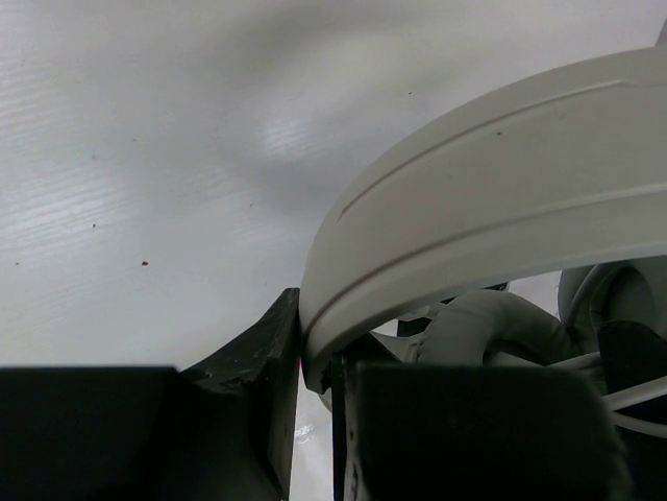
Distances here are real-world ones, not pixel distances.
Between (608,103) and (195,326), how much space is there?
0.33 m

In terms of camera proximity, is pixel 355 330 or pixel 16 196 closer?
pixel 355 330

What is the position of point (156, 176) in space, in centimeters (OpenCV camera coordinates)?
(-11.4, -5.0, 26.3)

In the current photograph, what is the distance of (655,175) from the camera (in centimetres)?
6.2

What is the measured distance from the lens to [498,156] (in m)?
0.07

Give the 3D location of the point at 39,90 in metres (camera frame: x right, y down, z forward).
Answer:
(-0.152, -0.085, 0.209)

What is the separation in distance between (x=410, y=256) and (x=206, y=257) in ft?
0.86

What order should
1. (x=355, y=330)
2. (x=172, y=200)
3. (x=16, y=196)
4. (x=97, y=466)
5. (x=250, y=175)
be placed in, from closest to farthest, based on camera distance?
(x=97, y=466)
(x=355, y=330)
(x=16, y=196)
(x=172, y=200)
(x=250, y=175)

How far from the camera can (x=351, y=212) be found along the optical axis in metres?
0.10

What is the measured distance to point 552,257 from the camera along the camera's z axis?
6.4 cm

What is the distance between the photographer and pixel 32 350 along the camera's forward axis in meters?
0.28

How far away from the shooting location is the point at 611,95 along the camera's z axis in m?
0.07

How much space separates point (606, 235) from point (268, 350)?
0.07m

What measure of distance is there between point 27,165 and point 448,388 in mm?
267

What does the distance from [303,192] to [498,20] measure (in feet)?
0.74

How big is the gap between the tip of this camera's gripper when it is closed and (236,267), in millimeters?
199

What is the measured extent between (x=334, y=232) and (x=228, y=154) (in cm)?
20.4

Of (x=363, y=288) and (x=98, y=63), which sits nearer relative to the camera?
(x=363, y=288)

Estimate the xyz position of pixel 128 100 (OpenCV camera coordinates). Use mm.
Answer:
(-118, -88, 233)

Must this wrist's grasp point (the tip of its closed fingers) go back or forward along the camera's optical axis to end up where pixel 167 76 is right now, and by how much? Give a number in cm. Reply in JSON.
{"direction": "forward", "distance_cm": 8.7}

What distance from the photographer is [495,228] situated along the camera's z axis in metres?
0.07

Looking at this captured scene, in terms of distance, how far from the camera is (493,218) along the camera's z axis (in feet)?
0.23

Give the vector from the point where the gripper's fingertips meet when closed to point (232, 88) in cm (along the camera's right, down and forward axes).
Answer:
(-5.8, -12.2, 11.0)

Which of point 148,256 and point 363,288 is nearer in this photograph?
point 363,288

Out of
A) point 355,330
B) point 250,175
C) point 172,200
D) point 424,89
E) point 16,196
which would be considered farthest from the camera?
point 424,89

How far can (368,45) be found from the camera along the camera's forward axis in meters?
0.29

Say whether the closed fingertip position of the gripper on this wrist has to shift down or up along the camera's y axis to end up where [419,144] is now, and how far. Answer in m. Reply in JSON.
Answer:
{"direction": "up", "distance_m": 0.040}
